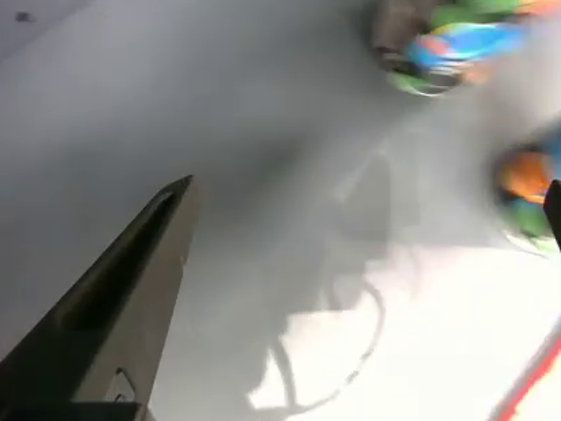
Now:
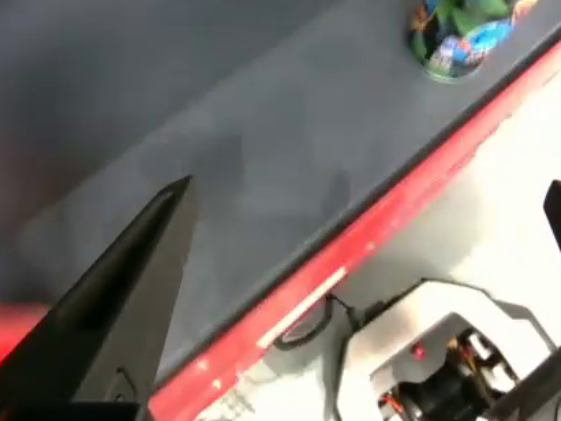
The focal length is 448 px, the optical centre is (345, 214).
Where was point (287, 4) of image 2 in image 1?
[296, 151]
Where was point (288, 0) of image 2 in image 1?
[298, 143]
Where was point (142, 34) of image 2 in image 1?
[55, 229]
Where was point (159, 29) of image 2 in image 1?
[83, 216]
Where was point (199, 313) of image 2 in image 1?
out of view
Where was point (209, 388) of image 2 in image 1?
out of view
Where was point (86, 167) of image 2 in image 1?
out of view
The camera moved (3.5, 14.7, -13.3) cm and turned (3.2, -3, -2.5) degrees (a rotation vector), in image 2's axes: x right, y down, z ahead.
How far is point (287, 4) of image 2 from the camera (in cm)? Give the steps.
Match in image 1: (296, 151)
Lens distortion: small
Corrected for the turn = (296, 151) rotated by (-3.2, 3, 2.5) degrees = (322, 175)
Parallax in y = 175 - 4 = 171 px
Pixels from centre = 175 - 214 = -39 px
Depth = (focal length * move down - pixels from centre * move ahead) / parallax = (448 * 14.7 - (-39) * (-13.3)) / 171 = (6585.6 - 518.7) / 171 = 6066.9 / 171 = 35.5 cm
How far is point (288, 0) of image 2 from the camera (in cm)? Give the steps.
Match in image 1: (298, 143)
Lens distortion: small
Corrected for the turn = (298, 143) rotated by (-3.2, 3, 2.5) degrees = (324, 167)
Parallax in y = 167 - 0 = 167 px
Pixels from centre = 167 - 214 = -47 px
Depth = (focal length * move down - pixels from centre * move ahead) / parallax = (448 * 14.7 - (-47) * (-13.3)) / 167 = (6585.6 - 625.1) / 167 = 5960.5 / 167 = 35.7 cm
